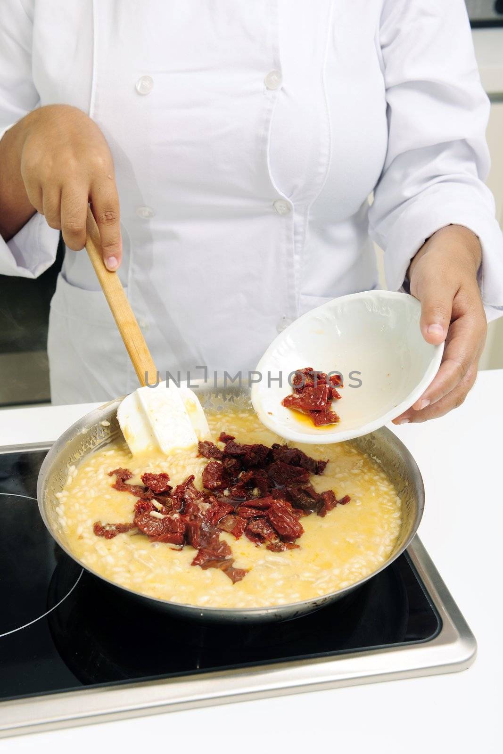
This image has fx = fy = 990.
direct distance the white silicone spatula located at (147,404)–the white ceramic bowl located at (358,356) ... 6.7 inches
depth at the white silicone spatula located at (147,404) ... 30.9 inches
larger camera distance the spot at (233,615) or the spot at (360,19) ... The spot at (360,19)
